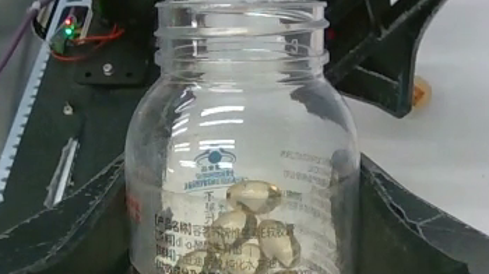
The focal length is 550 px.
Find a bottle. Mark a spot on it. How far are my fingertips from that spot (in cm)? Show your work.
Where the fingertips would meet: pixel (246, 158), depth ≈ 14.9 cm
Bottle: pixel (242, 147), depth ≈ 10.1 cm
Forward = object depth - fingertip depth = 10.1 - 14.9 = -4.8 cm
Right of the fingertips ≈ 0.0 cm
Down from the fingertips ≈ -0.8 cm
Distance = √(forward² + right² + down²) = √((-4.8)² + 0.0² + (-0.8)²) = 4.9 cm
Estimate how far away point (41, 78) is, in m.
0.525
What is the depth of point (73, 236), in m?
0.086
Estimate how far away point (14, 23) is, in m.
0.577
